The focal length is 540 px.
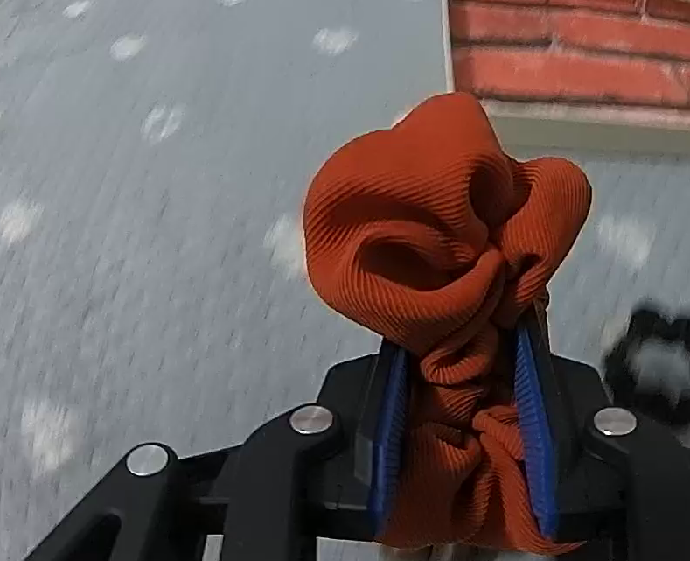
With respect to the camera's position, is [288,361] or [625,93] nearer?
[288,361]

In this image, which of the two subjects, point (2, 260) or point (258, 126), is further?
point (258, 126)

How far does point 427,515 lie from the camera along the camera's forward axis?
0.097 m

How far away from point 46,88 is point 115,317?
0.274m

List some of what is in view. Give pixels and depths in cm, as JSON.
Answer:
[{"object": "black scrunchie", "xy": [662, 364], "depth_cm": 23.6}, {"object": "rust-orange scrunchie", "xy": [439, 232], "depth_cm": 9.8}, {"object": "red brick-pattern floor", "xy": [623, 49], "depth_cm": 39.3}]

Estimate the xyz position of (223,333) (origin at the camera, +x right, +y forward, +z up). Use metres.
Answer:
(-0.062, 0.272, -0.028)

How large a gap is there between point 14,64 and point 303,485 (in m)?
0.566

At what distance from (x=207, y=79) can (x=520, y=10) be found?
0.289m

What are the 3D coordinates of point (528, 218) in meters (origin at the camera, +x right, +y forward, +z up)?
(0.036, 0.103, 0.012)

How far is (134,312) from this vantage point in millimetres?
280

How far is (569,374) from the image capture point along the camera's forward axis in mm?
86

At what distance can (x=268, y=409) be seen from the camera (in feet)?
0.811

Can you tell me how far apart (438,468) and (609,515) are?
39 mm

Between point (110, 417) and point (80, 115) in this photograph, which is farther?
point (80, 115)

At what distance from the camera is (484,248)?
0.323 feet

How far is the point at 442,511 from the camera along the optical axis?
3.83 inches

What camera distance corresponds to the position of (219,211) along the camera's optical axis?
31.9cm

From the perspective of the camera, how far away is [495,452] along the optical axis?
0.099 meters
